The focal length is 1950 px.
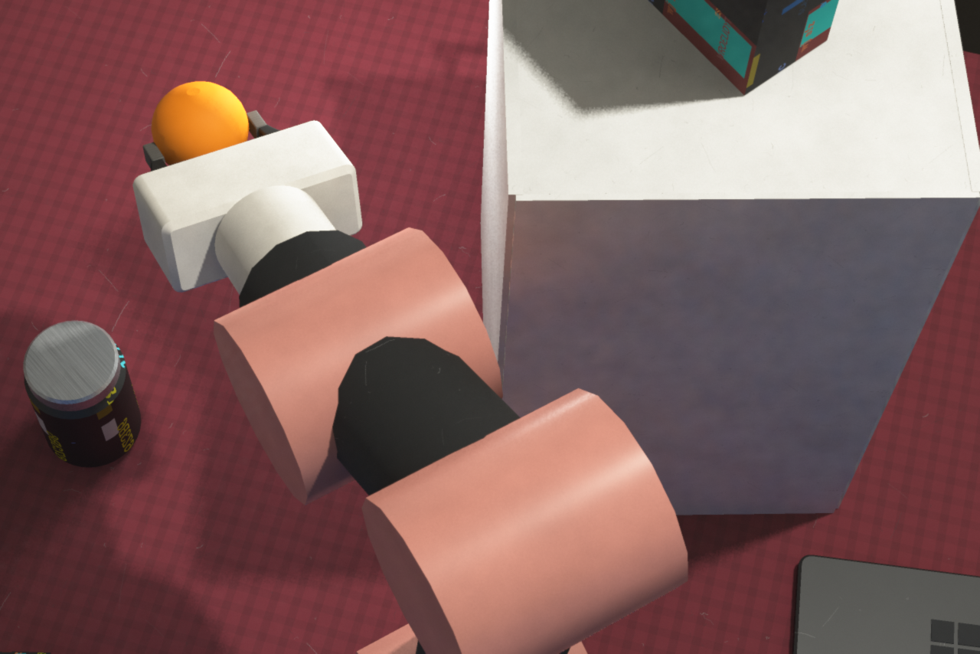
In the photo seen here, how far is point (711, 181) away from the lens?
3.432 ft

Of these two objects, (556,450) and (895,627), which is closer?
(556,450)

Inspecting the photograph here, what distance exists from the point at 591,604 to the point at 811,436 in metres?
0.454

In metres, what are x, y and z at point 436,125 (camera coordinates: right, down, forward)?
(-0.043, -0.163, 1.579)

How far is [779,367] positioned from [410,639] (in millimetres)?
283

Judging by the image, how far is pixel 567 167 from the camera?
3.438 feet

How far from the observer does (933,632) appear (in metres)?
1.372

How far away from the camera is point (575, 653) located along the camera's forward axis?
116.7 cm

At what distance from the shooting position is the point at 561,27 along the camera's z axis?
3.582 feet

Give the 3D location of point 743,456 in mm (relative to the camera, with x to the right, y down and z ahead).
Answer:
(173, 89, 1335)

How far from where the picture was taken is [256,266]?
41.75 inches

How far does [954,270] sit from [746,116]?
20.33 inches

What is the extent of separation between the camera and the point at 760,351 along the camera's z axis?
119.8 cm

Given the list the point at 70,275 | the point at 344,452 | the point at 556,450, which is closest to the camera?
the point at 556,450

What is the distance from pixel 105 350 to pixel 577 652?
1.347ft

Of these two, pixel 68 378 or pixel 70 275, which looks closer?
pixel 68 378

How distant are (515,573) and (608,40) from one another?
1.145 feet

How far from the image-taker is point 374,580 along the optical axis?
4.570 ft

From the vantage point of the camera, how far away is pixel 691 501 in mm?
1401

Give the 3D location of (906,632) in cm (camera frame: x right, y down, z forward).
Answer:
(29.3, 21.4, 137.2)

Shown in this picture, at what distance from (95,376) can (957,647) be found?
62.9 centimetres

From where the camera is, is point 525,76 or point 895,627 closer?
point 525,76

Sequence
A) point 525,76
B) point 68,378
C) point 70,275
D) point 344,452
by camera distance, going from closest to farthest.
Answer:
point 344,452 → point 525,76 → point 68,378 → point 70,275
